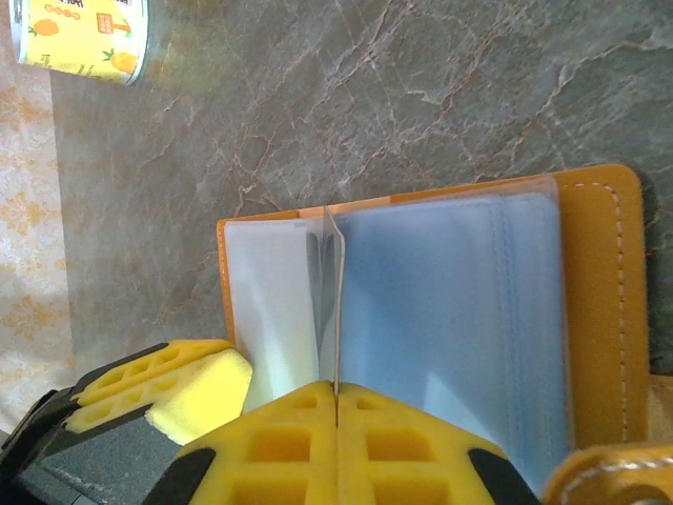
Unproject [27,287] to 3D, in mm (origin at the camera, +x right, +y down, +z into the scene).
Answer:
(-424, 52, 551)

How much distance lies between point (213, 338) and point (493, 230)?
0.549 feet

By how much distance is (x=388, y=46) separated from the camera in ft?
0.391

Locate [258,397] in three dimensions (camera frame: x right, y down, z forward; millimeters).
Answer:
(-33, 59, 163)

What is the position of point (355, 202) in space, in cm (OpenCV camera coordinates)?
(0.5, -1.5, 13.2)

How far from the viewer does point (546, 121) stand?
0.291ft

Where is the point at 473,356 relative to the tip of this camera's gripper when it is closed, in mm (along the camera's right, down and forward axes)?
(30, -10, 1)

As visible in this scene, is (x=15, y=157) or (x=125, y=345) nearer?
(x=125, y=345)

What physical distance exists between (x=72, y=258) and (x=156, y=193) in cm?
29.1

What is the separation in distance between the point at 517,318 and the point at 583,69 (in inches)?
2.07

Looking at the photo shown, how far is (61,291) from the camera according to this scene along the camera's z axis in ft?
1.893

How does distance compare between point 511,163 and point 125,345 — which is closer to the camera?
point 511,163

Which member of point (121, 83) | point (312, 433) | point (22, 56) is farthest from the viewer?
point (121, 83)

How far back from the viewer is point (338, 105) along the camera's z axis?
13.6cm

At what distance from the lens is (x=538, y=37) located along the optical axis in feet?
0.291

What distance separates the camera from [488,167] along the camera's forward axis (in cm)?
9.9

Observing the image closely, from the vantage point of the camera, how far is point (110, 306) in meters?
0.361

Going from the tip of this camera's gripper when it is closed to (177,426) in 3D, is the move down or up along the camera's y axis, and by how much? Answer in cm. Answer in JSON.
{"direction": "down", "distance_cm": 2.4}

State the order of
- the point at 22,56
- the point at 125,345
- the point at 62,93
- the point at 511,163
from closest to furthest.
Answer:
the point at 511,163, the point at 22,56, the point at 125,345, the point at 62,93

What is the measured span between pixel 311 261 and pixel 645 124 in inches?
3.63

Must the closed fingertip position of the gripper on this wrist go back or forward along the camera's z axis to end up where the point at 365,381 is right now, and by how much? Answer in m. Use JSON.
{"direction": "forward", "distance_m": 0.028}

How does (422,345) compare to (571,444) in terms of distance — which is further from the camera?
(422,345)

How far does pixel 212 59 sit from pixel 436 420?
0.629 ft

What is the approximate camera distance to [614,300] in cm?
7.7

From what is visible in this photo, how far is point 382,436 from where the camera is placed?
0.071m

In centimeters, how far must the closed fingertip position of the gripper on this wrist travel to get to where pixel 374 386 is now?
2.8

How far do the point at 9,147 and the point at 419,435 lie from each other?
0.683m
